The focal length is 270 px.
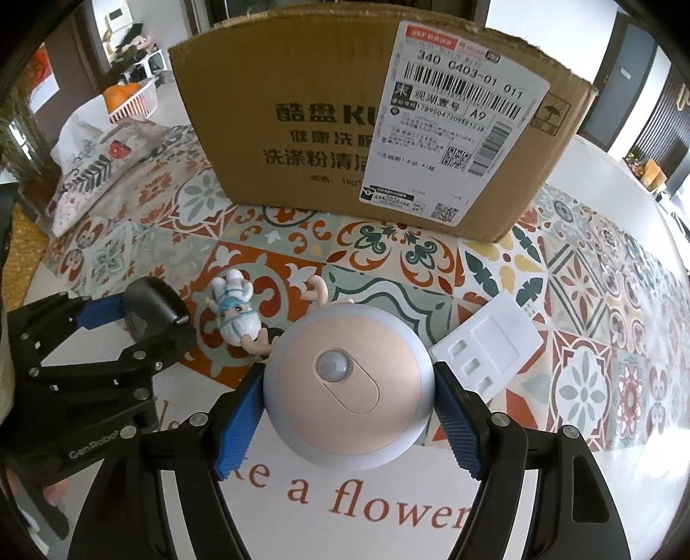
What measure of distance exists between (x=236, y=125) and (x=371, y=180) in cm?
9.6

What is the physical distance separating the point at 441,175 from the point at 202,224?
19.7 centimetres

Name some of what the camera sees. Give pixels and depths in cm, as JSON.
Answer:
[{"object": "cardboard box", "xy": [345, 129], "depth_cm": 12.7}, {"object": "white plastic tray", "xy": [487, 344], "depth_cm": 14.6}, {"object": "round pink antlered lamp", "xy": [347, 387], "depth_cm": 9.1}]

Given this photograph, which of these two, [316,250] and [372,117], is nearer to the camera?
[372,117]

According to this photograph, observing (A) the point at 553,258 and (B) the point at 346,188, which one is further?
(A) the point at 553,258

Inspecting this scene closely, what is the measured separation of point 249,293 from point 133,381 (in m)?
0.094

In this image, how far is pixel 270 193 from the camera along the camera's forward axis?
19.0cm

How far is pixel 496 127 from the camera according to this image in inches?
3.91

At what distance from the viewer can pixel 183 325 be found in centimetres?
13.6

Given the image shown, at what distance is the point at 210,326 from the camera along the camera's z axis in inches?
6.59

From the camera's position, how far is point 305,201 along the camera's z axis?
0.192m

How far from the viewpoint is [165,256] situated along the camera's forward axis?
192mm

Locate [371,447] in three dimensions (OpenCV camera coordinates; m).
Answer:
(0.008, 0.056, 0.087)

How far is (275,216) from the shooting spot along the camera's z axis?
0.206m

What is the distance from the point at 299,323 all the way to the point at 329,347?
0.017 m

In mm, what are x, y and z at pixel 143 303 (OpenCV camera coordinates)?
(-127, 4, 129)

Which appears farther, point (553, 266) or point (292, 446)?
point (553, 266)

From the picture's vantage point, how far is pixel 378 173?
0.500 ft
